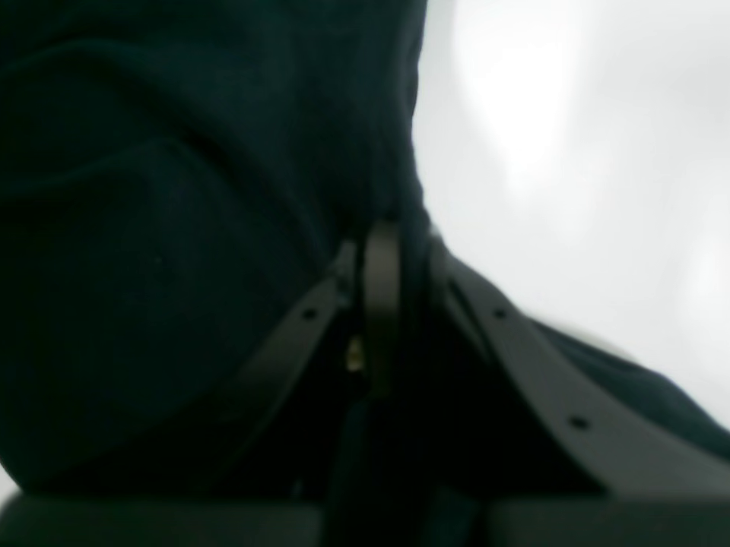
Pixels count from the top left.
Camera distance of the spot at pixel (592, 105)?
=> 0.122 m
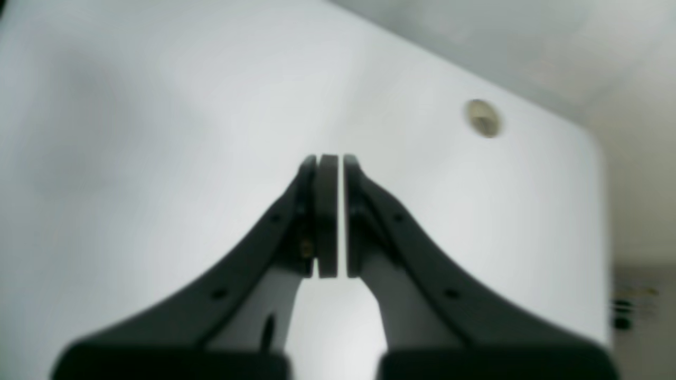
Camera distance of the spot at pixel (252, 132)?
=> 0.342 m
